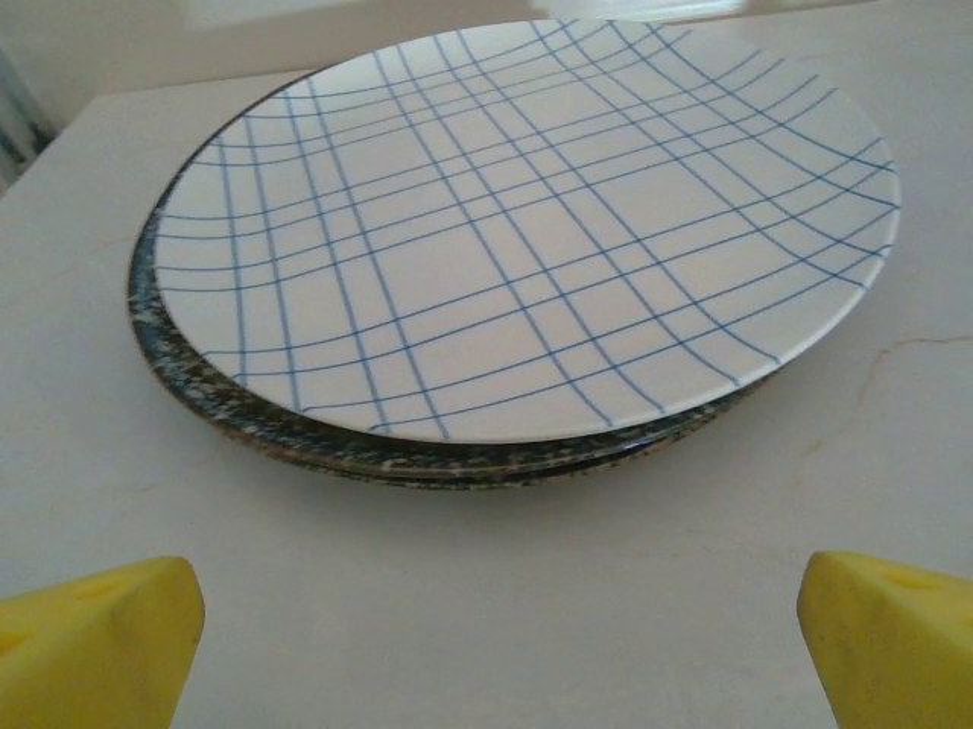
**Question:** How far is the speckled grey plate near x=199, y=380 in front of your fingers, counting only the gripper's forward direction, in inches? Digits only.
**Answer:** 3.5

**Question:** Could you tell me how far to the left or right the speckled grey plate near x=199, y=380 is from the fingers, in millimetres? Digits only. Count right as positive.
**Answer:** -88

